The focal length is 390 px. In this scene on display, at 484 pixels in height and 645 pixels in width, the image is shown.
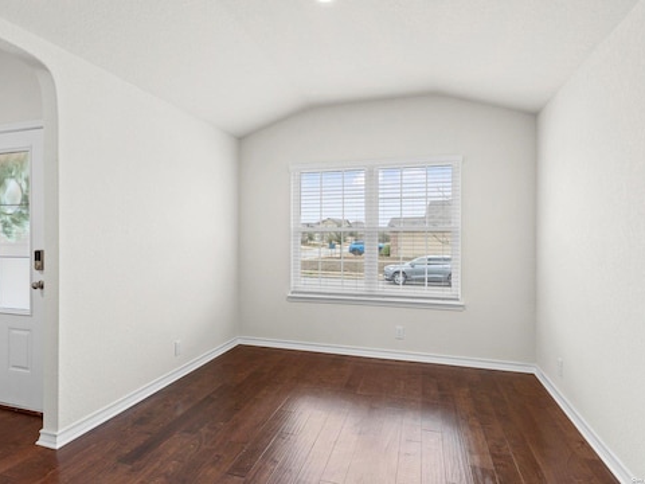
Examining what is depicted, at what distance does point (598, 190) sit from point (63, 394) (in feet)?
11.7

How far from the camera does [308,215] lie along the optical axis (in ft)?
14.9

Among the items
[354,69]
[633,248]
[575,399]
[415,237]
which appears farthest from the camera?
[415,237]

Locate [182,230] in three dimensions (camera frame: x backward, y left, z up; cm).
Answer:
(-364, 134, 11)

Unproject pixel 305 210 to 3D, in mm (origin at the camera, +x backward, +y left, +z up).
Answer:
(-4563, 206, 369)

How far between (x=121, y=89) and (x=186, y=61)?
20.6 inches

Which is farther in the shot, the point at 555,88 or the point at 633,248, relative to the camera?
the point at 555,88

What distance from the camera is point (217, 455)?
2.31m

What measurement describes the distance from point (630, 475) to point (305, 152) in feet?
12.1

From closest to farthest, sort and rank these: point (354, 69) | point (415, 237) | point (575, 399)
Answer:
point (575, 399)
point (354, 69)
point (415, 237)

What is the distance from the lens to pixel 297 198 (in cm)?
457

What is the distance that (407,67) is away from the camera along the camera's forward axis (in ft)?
11.2

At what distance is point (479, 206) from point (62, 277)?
3645 millimetres

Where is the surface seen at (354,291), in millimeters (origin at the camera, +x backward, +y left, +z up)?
(-4426, -344, -550)

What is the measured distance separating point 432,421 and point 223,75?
3.13m

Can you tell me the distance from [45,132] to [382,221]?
3146 millimetres

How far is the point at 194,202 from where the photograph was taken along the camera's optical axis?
3.81 m

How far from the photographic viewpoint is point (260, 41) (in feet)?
9.51

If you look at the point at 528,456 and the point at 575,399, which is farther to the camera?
the point at 575,399

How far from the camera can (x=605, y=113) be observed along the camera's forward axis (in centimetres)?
244

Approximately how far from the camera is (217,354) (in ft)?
13.8

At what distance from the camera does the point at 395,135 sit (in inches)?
166
